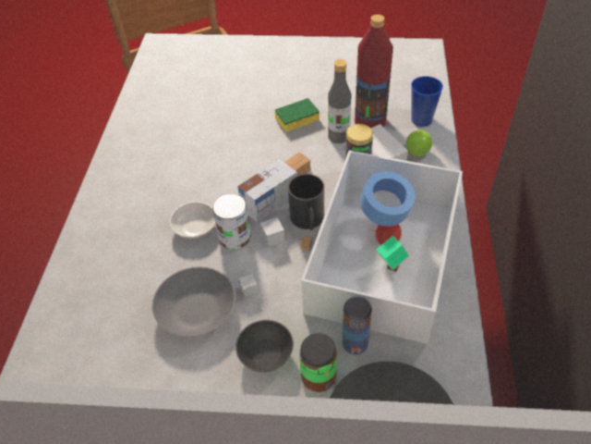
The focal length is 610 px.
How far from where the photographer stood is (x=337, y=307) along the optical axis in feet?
3.976

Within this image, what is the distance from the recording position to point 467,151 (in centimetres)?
269.4

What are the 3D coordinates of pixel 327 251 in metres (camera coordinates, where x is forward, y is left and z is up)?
(1.370, -0.072, -0.065)

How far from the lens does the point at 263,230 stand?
4.524 feet

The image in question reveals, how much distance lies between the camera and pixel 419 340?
1212 mm

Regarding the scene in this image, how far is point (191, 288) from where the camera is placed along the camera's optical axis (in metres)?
1.316

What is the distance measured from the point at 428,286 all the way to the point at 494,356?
89.6 cm

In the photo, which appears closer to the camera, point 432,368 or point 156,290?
point 432,368

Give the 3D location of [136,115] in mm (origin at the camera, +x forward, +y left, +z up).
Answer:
(1712, 444, 297)

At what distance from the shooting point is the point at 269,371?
115.5 centimetres

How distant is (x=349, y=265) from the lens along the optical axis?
1.341 m

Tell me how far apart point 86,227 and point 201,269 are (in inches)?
13.06

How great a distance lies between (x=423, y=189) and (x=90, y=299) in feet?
2.571

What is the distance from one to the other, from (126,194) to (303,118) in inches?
19.67

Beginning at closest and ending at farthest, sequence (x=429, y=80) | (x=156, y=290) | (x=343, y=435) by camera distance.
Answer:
(x=343, y=435) → (x=156, y=290) → (x=429, y=80)

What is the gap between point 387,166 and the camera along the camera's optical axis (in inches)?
55.29

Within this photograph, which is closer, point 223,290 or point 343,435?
point 343,435
